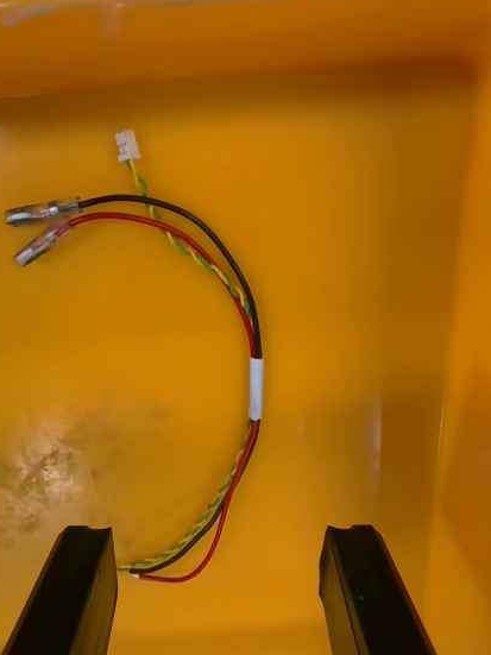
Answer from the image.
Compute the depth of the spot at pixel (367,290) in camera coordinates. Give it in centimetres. 15.8 centimetres from the camera.
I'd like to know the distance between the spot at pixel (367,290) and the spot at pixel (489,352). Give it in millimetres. That's roughly 41 millimetres.
